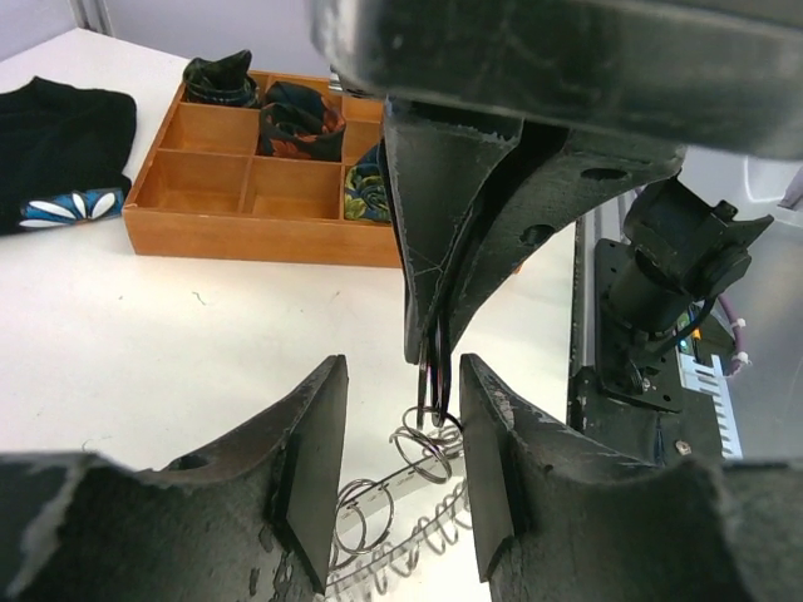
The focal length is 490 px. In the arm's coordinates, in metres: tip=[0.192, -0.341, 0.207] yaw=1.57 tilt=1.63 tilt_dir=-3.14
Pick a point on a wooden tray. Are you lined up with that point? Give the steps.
Wooden tray: pixel (251, 237)
Where the gripper would land if lowered straight down: (401, 363)
Offset right in the picture ≈ -0.109 m
Offset up in the picture ≈ 0.231 m
Picture right, in the arm's axes = (cos(yaw), sin(yaw)) = (cos(1.57), sin(1.57)) = (0.001, 1.000)
Picture up, in the arm's axes = (-sin(yaw), cos(yaw)) = (-1.000, 0.001)
Move = offset right · picture right + offset up · picture up = -0.109 · (0.001, 1.000) + 0.231 · (-1.000, 0.001) = (-0.231, -0.109) m
New position = tip + move = (0.192, -0.341) + (-0.231, -0.109) = (-0.039, -0.450) m
Distance to move = √((-0.231)² + (-0.109)²) = 0.255 m
Lined up (within 0.02 m)? 0.255 ≥ 0.02, so no
